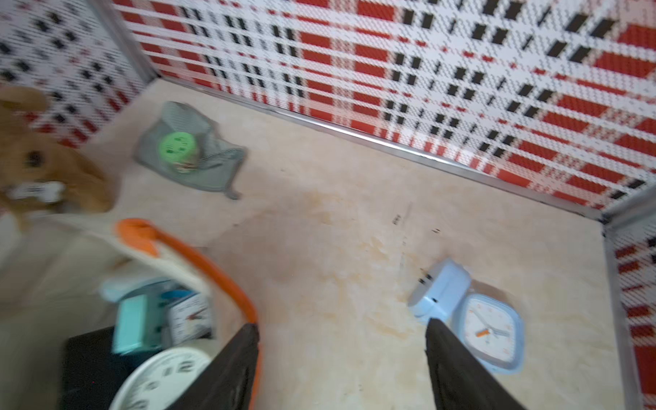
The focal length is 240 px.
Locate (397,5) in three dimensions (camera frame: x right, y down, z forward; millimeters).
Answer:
(111, -296, 379)

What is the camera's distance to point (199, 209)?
1.637 feet

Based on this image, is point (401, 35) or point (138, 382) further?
point (401, 35)

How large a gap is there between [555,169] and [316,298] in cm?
52.9

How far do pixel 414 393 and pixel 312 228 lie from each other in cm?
28.8

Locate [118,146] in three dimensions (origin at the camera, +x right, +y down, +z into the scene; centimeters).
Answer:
(-48.7, -12.8, 58.4)

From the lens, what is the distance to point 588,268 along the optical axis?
0.421 m

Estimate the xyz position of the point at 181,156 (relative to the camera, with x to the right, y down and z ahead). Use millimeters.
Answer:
(-294, -92, 500)

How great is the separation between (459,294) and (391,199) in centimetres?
22.0

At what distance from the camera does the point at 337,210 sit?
0.490 meters

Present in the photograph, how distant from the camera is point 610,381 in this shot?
34.5 centimetres

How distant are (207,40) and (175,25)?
75 mm

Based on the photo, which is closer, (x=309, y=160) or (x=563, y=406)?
(x=563, y=406)

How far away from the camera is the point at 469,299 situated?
0.369 meters

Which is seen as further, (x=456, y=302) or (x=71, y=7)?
(x=71, y=7)

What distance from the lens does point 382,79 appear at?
0.492 metres

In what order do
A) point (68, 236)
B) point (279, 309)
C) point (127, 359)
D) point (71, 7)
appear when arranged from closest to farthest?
point (68, 236)
point (127, 359)
point (279, 309)
point (71, 7)

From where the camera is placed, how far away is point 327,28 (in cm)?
45.2

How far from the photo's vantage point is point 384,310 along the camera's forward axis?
0.400 m

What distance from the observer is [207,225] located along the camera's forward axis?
1.583 feet

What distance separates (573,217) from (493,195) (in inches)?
6.09

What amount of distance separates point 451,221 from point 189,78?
0.767 m

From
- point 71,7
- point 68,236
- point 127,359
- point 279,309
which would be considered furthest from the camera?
point 71,7
